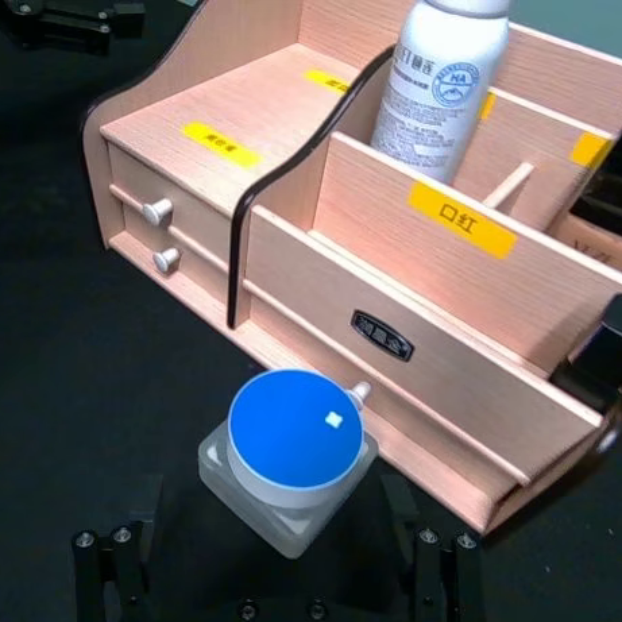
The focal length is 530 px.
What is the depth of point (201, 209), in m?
0.265
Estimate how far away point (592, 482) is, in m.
0.258
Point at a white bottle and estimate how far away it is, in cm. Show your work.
Location: (452, 43)
Edge pixels: (393, 61), (484, 94)
Apparent size = √((484 − 393)² + (94 − 61)²) = 97 px
Actual size ≈ 4.1 cm
Distance = focal length × actual size / apparent size = 530 × 4.1 / 97 = 22.4 cm
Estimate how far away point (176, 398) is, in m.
0.276
